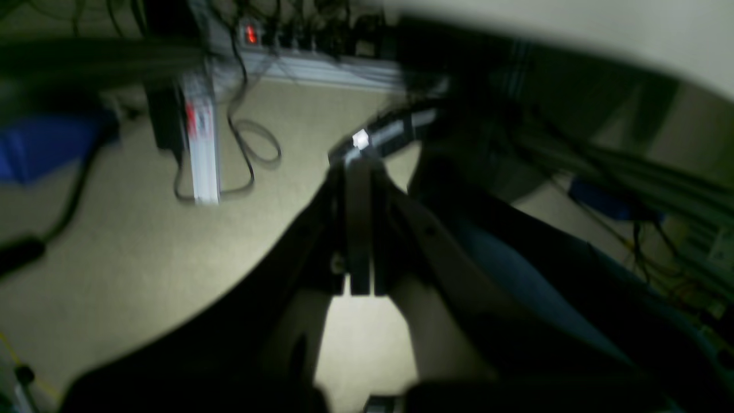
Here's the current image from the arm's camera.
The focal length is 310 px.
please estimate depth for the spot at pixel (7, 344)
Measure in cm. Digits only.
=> 76.2
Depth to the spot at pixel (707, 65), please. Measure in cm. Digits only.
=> 19.8
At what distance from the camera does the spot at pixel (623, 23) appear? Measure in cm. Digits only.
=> 17.1
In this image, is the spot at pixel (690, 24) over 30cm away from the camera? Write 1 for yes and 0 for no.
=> 0
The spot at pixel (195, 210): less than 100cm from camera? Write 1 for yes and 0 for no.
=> 1
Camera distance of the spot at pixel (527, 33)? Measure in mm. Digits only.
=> 169
